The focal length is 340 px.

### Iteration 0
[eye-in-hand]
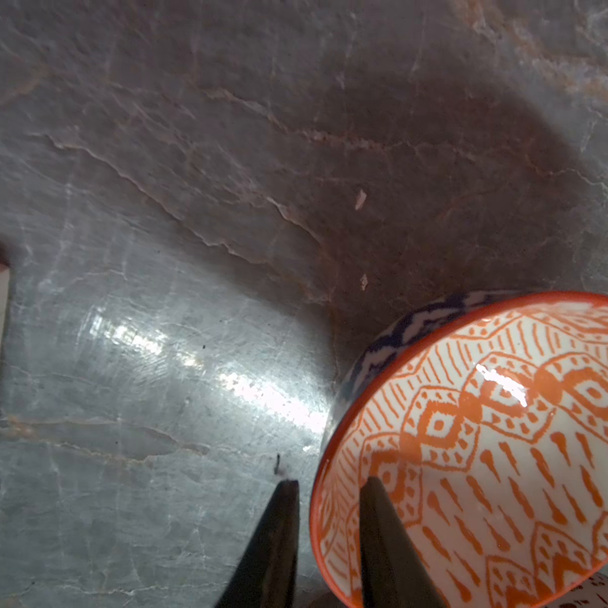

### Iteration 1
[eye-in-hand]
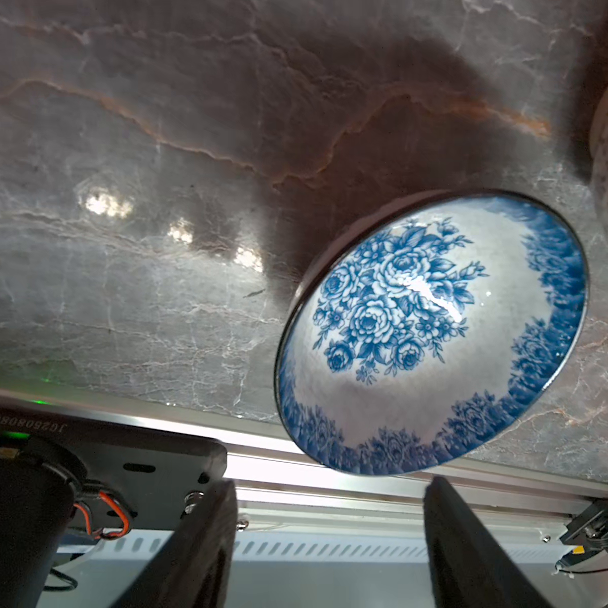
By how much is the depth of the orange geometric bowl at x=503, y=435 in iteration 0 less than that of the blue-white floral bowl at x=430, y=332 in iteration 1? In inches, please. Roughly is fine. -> 1 in

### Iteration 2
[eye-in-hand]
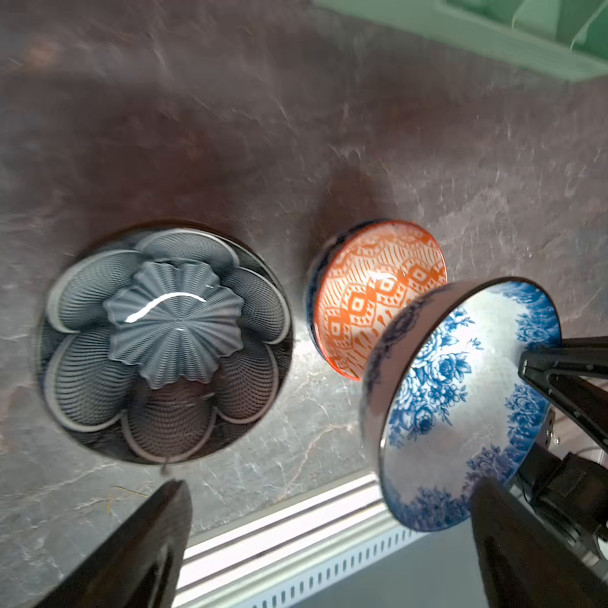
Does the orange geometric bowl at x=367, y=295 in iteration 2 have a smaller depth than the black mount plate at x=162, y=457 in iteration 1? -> No

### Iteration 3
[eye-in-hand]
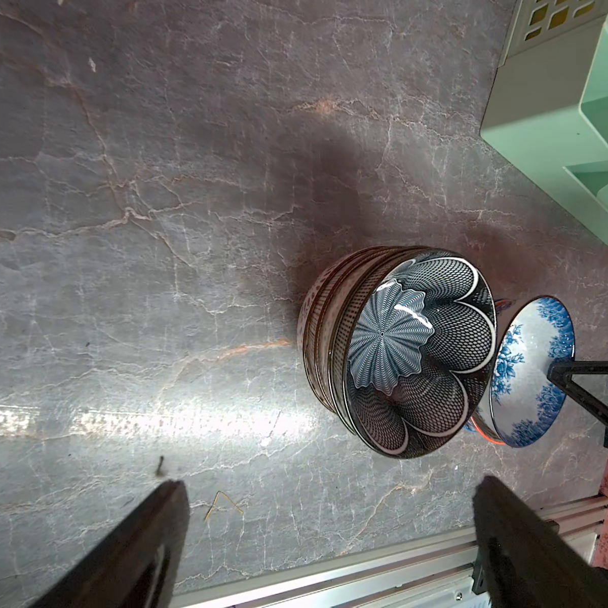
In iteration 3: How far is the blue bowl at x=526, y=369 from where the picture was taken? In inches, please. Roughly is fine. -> 13 in
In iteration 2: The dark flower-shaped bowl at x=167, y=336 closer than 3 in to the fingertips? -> No
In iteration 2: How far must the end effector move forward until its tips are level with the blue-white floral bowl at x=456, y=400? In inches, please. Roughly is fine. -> 4 in
